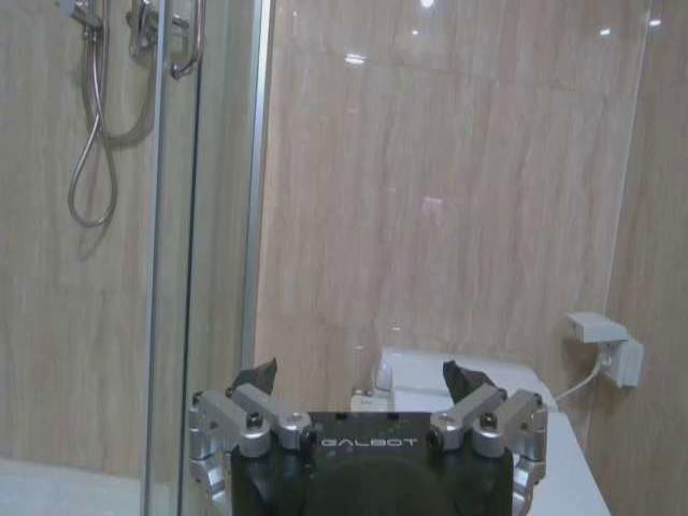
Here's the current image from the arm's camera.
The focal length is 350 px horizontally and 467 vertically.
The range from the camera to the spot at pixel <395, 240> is 42 inches.
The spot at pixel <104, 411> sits 42 inches from the camera.
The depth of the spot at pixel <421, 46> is 41 inches.
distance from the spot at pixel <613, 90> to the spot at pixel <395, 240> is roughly 29 inches
